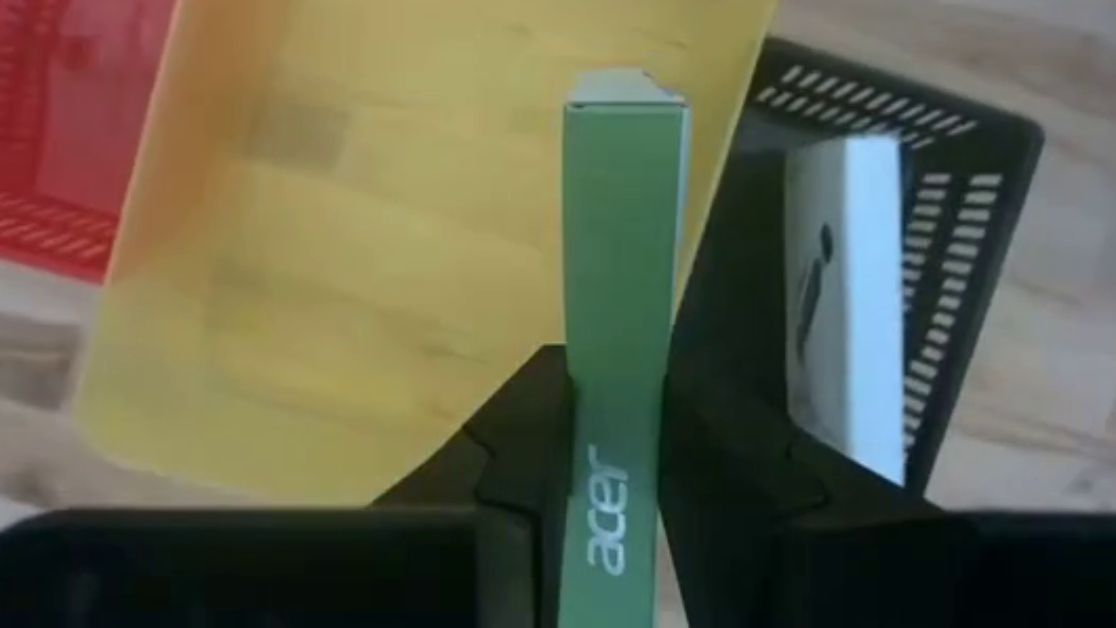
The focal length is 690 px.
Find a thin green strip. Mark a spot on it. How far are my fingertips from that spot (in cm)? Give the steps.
Where the fingertips would meet: at (611, 369), depth ≈ 10.9 cm
Thin green strip: at (622, 135), depth ≈ 8.0 cm
Forward = object depth − fingertip depth = 8.0 − 10.9 = -2.9 cm
Right of the fingertips ≈ -0.2 cm
Down from the fingertips ≈ -3.2 cm
Straight-line distance = √(forward² + right² + down²) = √((-2.9)² + (-0.2)² + (-3.2)²) = 4.3 cm
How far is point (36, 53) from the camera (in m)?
0.28
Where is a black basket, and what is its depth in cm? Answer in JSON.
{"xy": [820, 97], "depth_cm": 26.0}
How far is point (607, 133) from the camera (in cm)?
8.0
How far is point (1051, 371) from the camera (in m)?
0.31
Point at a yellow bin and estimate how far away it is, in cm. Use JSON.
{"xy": [333, 298], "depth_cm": 29.6}
